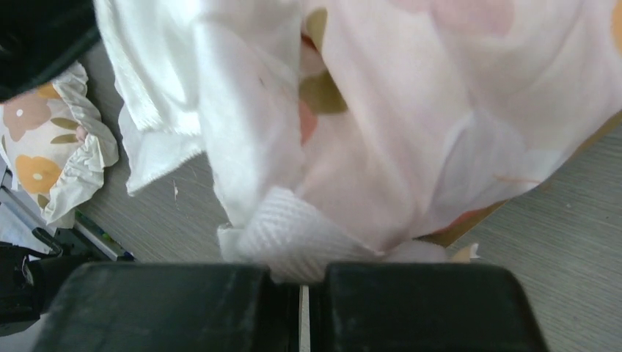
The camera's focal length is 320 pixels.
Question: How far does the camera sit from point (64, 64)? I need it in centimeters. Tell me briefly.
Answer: The depth is 8.3 cm.

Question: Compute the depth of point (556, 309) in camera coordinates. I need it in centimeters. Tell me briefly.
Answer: 20.2 cm from the camera.

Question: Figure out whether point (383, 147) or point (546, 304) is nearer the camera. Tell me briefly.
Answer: Point (383, 147) is nearer.

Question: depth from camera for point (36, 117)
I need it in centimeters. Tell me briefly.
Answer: Estimated at 38.2 cm.

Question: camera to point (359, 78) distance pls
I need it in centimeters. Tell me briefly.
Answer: 6.7 cm.

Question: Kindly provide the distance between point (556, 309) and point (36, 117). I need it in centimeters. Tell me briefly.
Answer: Around 54.8 cm.

